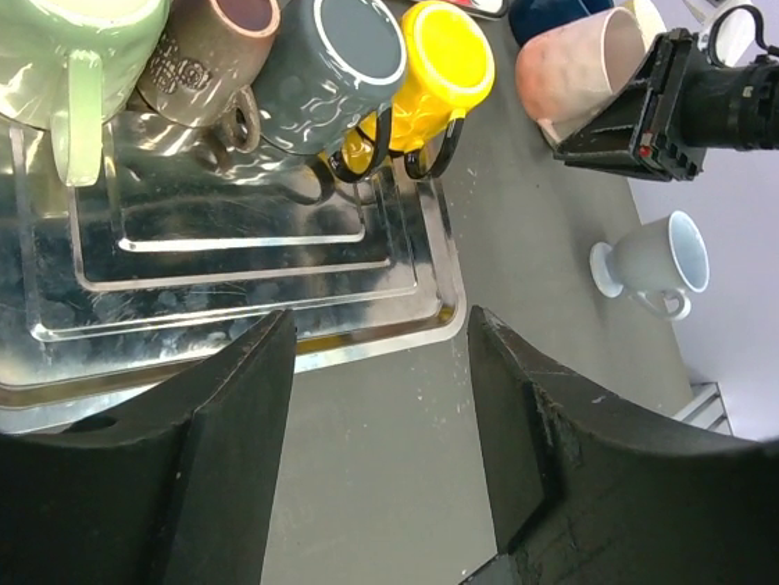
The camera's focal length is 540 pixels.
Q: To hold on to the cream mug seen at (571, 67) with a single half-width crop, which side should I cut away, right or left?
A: left
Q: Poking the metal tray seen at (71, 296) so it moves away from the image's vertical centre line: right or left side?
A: right
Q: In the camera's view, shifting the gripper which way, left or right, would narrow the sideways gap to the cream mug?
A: right
